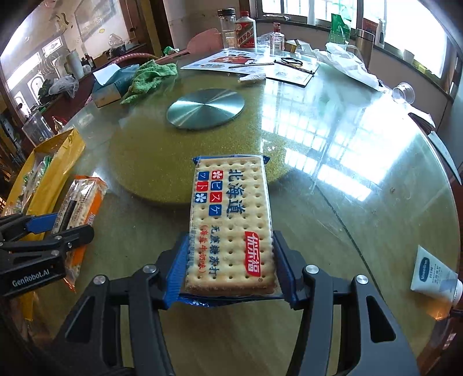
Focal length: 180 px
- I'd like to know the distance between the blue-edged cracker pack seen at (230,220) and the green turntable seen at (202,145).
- It comes to 117 mm.
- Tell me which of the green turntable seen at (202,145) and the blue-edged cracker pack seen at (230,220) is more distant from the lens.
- The green turntable, by depth.
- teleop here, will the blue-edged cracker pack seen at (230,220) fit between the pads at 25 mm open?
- No.
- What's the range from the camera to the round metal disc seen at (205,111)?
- Estimated at 232 mm.
